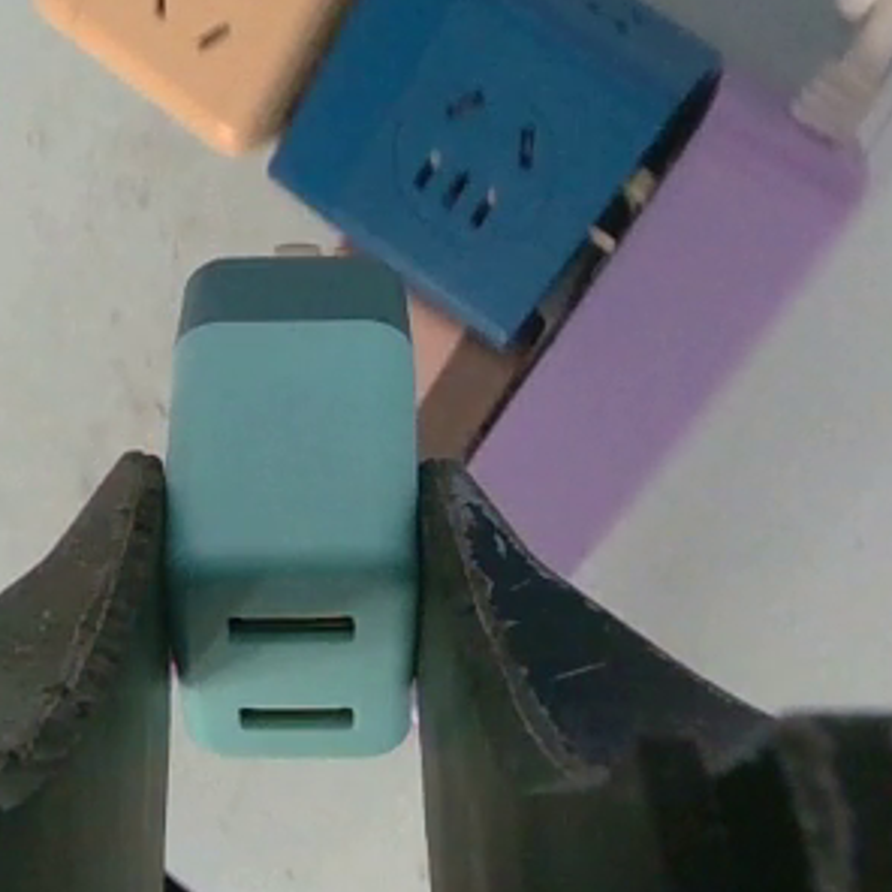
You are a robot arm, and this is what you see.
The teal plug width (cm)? 2.4
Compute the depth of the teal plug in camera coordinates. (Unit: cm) 13.9
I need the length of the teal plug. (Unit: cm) 5.5
